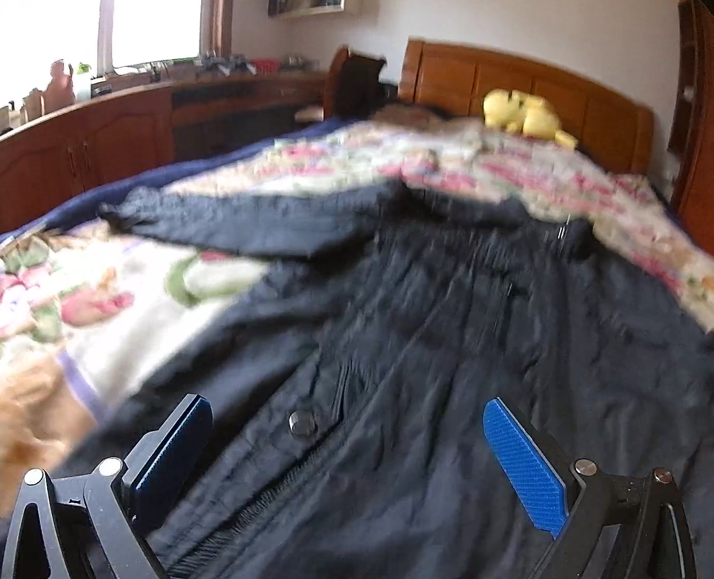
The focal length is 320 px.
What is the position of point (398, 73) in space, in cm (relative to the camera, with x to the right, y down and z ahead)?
(25.2, -128.9, 161.6)

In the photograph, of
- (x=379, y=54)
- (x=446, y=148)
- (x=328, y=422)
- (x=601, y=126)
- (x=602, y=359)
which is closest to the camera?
(x=328, y=422)

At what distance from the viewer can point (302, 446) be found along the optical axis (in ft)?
0.50

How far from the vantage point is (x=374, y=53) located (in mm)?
1610

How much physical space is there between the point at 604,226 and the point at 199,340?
725 millimetres

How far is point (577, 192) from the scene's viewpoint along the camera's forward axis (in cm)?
74.7

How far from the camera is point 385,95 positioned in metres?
1.45

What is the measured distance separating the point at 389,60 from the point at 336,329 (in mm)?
1974

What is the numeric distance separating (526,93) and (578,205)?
1.11 metres

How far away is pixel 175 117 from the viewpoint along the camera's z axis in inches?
37.36

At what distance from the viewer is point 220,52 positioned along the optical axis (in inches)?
51.63

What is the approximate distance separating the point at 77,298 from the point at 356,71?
129.3cm

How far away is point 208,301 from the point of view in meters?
0.27

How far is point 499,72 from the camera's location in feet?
4.29

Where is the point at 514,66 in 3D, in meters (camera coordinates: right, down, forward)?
(0.823, -1.176, 1.255)

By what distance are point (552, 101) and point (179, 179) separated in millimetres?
1693

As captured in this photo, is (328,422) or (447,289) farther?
(447,289)

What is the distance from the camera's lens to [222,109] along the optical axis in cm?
114.8

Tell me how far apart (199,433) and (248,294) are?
18.4cm

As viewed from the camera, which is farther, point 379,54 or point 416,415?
point 379,54

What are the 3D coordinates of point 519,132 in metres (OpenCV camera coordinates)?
(0.741, -0.727, 1.226)

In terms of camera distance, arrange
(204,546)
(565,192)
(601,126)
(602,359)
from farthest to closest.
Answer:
(601,126) > (565,192) > (602,359) > (204,546)

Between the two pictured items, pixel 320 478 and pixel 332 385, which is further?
pixel 332 385
